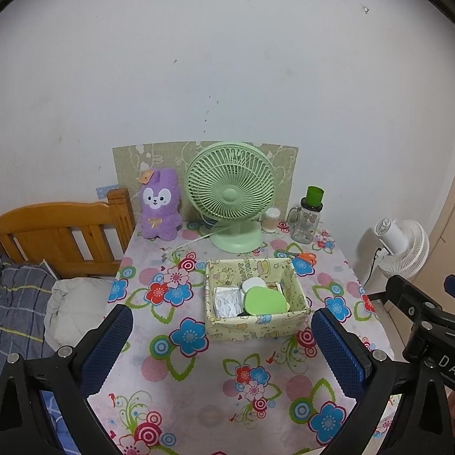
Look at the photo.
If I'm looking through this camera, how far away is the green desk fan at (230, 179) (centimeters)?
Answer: Its depth is about 45.0 centimeters.
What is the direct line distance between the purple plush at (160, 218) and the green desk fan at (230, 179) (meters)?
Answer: Roughly 0.280 meters in a straight line.
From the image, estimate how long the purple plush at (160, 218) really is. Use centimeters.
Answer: It's about 22.2 centimeters long.
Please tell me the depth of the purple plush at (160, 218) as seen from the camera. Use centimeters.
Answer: Maybe 63.2 centimeters.
